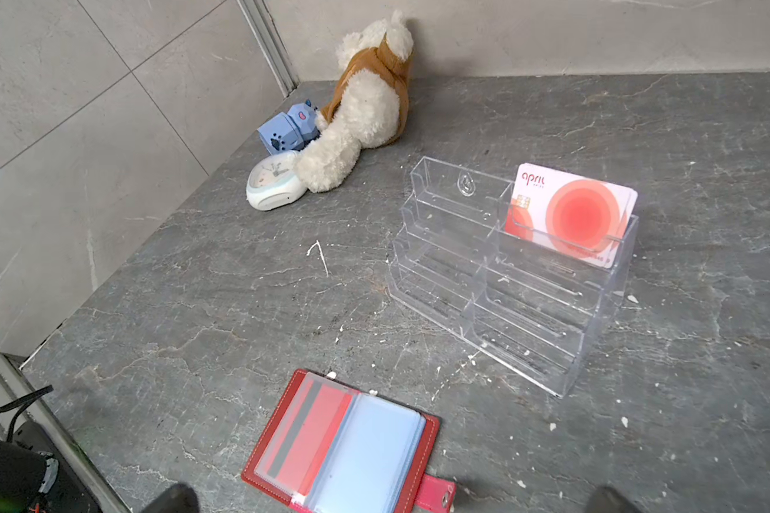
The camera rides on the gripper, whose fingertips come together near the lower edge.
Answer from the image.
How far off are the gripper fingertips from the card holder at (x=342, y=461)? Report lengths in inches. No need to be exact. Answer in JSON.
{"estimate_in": 10}
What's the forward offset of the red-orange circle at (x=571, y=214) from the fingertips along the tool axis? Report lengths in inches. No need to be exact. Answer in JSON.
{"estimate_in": 9}
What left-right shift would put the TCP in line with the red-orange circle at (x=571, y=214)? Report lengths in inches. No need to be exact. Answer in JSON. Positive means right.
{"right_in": 5}
